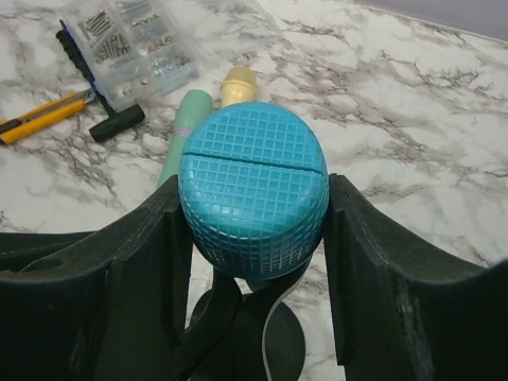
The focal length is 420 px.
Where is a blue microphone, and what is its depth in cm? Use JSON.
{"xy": [251, 186], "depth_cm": 10.9}
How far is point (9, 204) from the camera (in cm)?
51.0
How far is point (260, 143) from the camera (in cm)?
11.7
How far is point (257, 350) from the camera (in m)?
0.162
